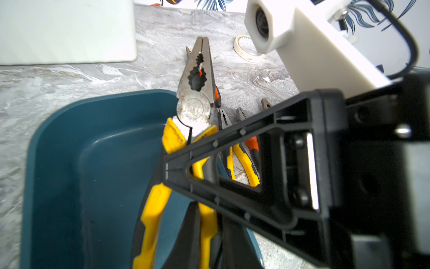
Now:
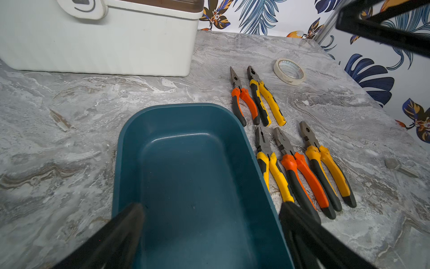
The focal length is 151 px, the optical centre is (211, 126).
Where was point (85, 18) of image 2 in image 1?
out of view
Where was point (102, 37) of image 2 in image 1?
out of view
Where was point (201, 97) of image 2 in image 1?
[154, 84]
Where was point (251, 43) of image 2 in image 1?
[209, 20]
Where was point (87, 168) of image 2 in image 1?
[1, 191]
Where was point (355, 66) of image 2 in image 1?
hidden
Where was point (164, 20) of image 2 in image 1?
out of view
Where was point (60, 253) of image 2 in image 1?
out of view
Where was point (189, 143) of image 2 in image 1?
[143, 138]
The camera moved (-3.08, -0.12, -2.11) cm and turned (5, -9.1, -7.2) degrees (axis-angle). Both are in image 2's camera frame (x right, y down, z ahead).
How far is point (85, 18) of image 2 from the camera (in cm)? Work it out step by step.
In image 1: out of view, so can't triangulate
Depth by eye: about 20.2 cm
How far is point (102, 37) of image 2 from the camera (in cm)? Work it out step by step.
In image 1: out of view, so can't triangulate
Depth by eye: about 23.5 cm
